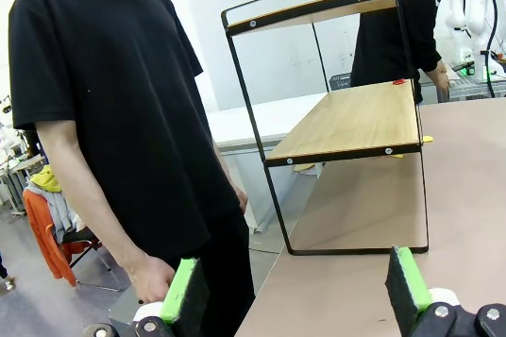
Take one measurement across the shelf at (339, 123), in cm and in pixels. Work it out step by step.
True span ≈ 19.9 cm
Edges: (291, 130), (418, 114)
Span in pixels = √((418 − 291)² + (130 − 114)²) = 128 px
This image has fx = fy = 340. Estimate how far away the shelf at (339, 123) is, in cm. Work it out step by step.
Depth = focal length × true span / span in pixels = 340 × 19.9 / 128 = 52.9 cm
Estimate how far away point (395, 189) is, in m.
0.60
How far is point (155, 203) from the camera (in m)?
0.60
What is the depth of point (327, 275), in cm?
44.1
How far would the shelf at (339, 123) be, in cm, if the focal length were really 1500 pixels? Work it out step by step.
Depth = focal length × true span / span in pixels = 1500 × 19.9 / 128 = 233.2 cm
